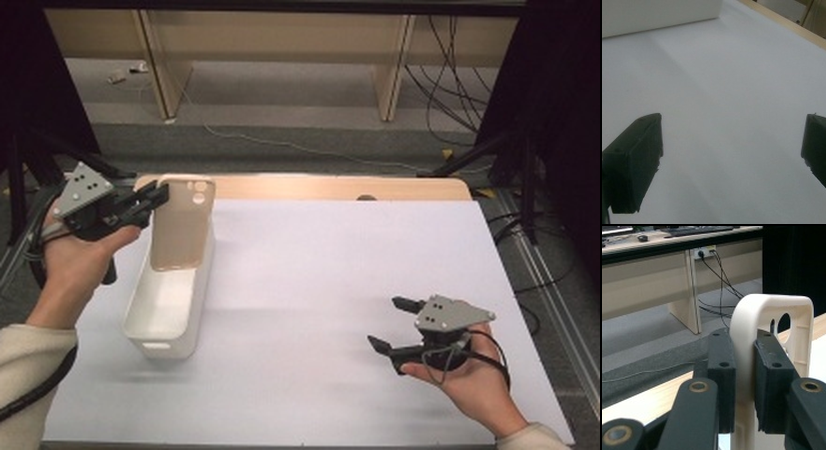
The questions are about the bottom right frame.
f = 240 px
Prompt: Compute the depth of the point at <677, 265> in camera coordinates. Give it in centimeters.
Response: About 169.2 centimeters from the camera.

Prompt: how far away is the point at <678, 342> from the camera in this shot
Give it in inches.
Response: The point at <678, 342> sits about 77.2 inches away.

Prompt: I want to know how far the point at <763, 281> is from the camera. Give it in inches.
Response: Somewhere near 60.4 inches.

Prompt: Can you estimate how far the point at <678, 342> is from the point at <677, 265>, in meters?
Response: Roughly 0.608 meters.

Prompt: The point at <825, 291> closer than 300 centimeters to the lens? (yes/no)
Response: yes

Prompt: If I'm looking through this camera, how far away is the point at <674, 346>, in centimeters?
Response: Around 190.5 centimeters.

